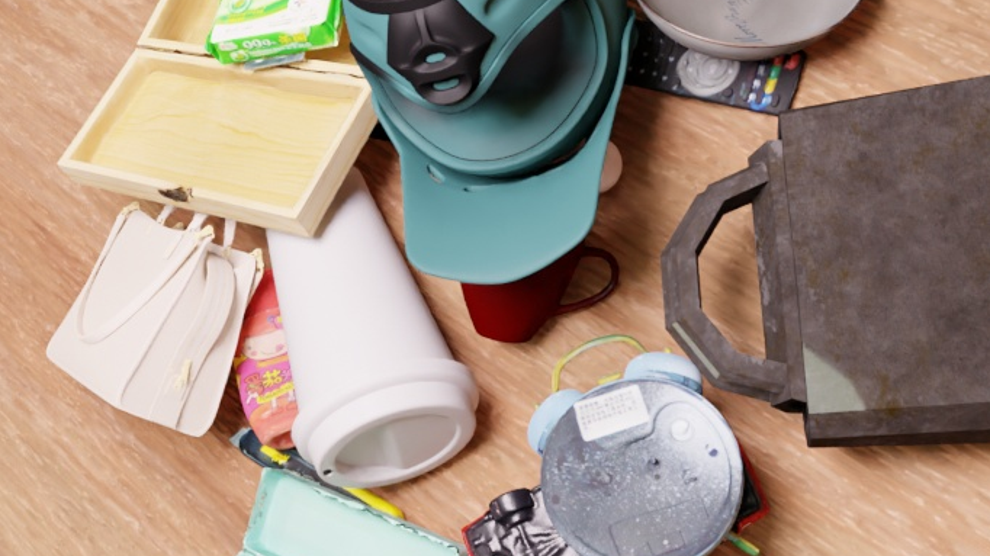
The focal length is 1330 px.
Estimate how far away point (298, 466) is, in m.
0.991
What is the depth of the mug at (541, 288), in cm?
90.6
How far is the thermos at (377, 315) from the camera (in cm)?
95.0
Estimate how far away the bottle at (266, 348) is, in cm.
101.4
